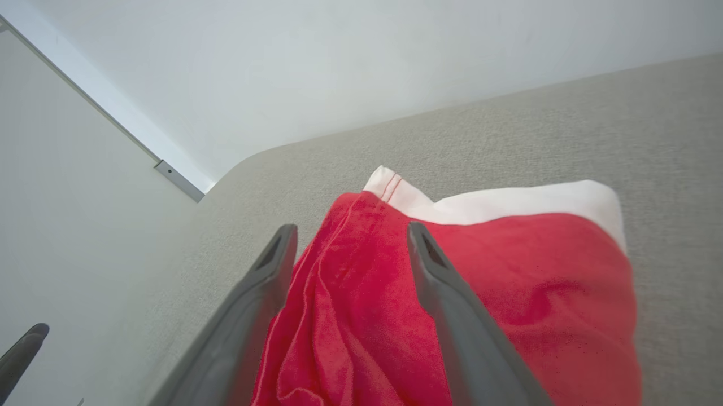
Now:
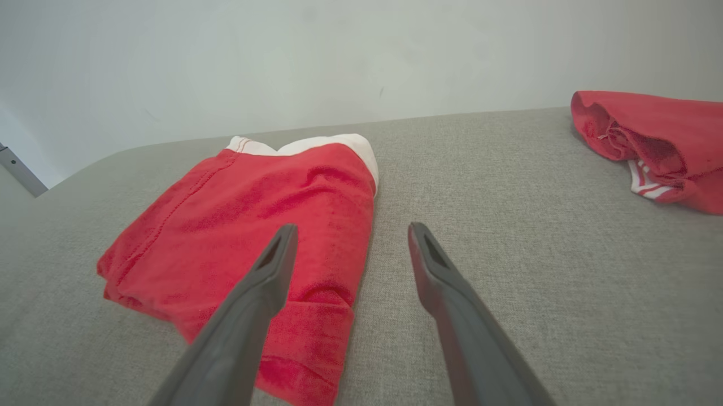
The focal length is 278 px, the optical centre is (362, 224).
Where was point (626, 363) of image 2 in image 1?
out of view
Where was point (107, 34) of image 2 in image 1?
[221, 71]
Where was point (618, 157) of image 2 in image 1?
out of view
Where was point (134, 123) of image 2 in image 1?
[259, 147]
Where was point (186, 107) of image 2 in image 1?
[299, 123]
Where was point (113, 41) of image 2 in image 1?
[227, 76]
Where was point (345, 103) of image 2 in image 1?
[473, 77]
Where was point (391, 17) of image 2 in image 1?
out of view
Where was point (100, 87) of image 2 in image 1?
[227, 120]
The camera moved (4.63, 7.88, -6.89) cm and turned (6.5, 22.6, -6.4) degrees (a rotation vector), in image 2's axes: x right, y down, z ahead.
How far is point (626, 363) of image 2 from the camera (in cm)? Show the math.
Same point in image 1: out of view, so can't triangulate
Estimated depth ≈ 12.3 cm
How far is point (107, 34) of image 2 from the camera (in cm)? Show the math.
Same point in image 1: (221, 71)
Lens distortion: too large to triangulate
Estimated depth ≈ 55.7 cm
